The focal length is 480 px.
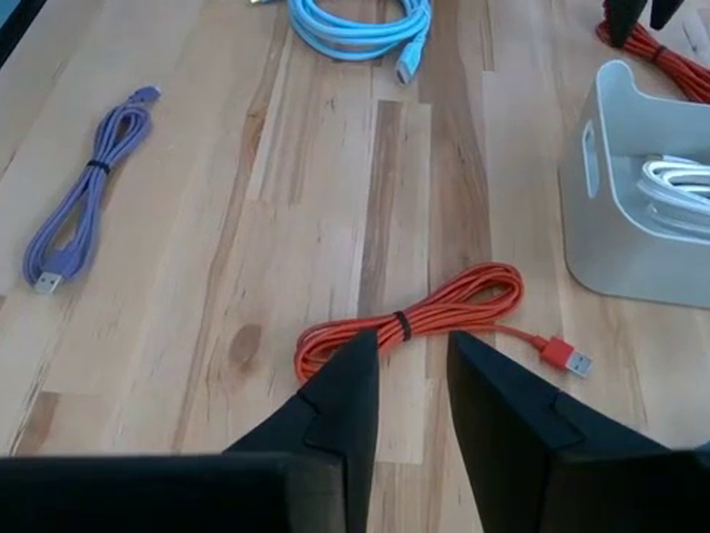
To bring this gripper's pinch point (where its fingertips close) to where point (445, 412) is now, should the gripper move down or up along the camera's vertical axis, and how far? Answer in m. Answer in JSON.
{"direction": "down", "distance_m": 0.065}

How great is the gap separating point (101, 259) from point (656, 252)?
1.105 ft

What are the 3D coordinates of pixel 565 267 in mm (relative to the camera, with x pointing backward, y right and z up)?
(-322, 144, -1)

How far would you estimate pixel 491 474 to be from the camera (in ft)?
0.25

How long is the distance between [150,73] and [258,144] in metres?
0.12

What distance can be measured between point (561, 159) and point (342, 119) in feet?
0.57

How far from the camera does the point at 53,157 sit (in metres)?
0.36

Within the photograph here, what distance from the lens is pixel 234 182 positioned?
0.35 metres

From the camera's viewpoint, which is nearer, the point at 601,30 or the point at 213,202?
the point at 213,202

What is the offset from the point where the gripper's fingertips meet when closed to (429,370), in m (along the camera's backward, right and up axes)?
(-0.177, 0.030, -0.044)

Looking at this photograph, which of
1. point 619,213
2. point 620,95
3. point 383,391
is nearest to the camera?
point 619,213

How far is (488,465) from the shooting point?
0.08 metres

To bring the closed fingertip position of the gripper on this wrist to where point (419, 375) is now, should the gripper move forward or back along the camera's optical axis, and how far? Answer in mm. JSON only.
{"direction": "forward", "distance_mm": 175}

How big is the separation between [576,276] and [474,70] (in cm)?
21.0

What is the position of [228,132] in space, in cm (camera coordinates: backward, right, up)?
(-37.6, -9.8, 10.4)

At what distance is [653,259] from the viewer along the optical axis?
0.856 feet

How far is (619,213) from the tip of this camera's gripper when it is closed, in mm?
195

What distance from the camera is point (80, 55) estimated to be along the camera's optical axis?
41.5 cm

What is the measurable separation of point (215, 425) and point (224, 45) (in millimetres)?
325

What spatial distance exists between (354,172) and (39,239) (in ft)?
0.70

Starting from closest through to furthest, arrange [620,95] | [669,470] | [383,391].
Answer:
[669,470] < [383,391] < [620,95]

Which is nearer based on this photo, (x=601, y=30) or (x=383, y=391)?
(x=383, y=391)

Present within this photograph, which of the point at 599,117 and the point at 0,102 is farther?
the point at 0,102

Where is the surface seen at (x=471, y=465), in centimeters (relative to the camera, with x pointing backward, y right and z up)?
(-8.7, 2.1, -3.6)

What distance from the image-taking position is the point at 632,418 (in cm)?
27.3

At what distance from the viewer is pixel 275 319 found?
0.986 ft

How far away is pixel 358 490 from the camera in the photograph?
71 millimetres
